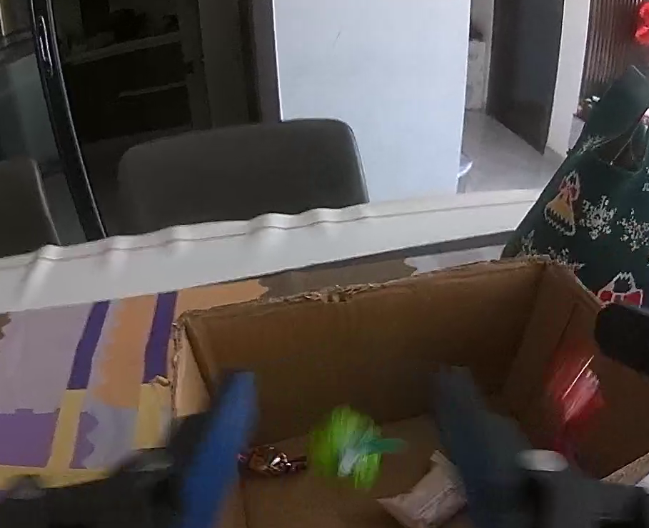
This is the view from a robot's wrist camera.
[request] Distance from camera to the surface at [374, 46]: does it exceed 0.47 m?
A: No B: Yes
[reply] B
[request] Distance from camera to the surface at [151, 9]: does it exceed 1 m?
A: Yes B: No
[reply] A
[request] Distance from camera to the surface at [81, 396]: does it exceed 0.2 m?
A: No B: Yes
[reply] B
[request] Distance from camera to the surface at [299, 222]: does it exceed 0.2 m?
A: No B: Yes
[reply] B
[request] Distance from camera to the surface at [459, 211]: does it exceed 0.3 m?
A: Yes B: No
[reply] A
